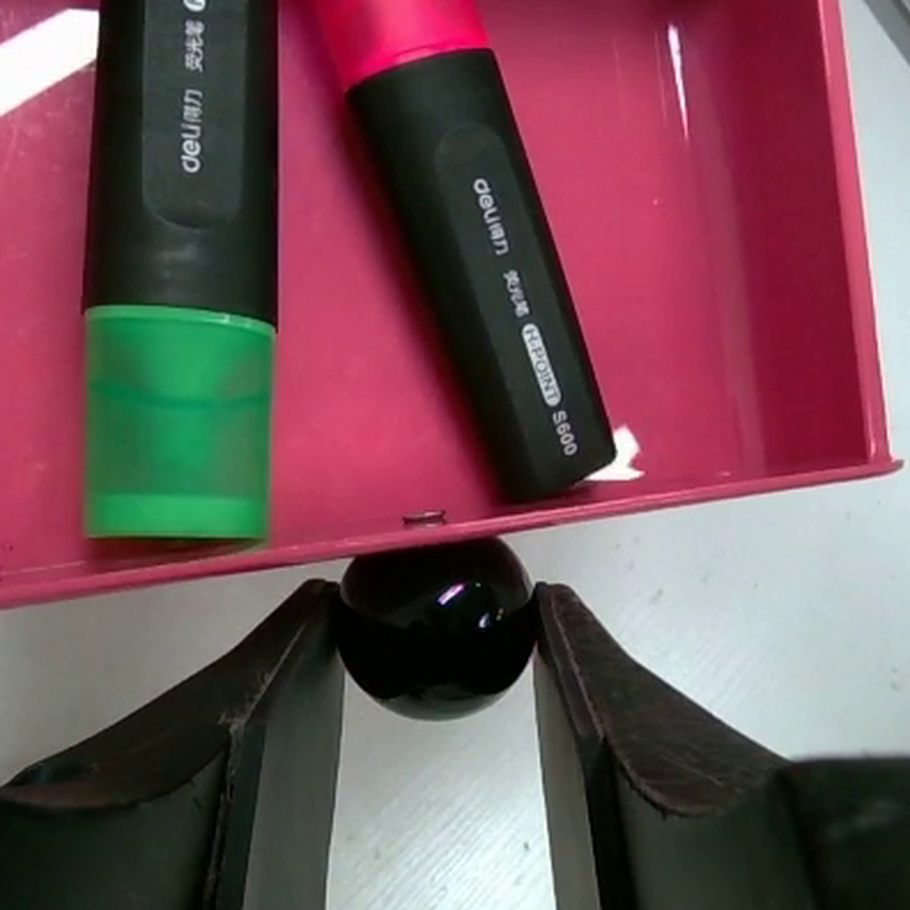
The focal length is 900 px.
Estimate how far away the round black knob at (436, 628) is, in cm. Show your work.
Physical size ≈ 2.4 cm
Endpoints: (425, 548), (449, 712)
Size in pixels = √((449 − 425)² + (712 − 548)²) = 166 px
Distance from the camera = focal length × physical size ÷ size in pixels = 900 × 2.4 ÷ 166 = 13.0 cm
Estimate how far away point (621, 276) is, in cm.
17.7
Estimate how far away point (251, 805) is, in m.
0.084
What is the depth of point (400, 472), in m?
0.155
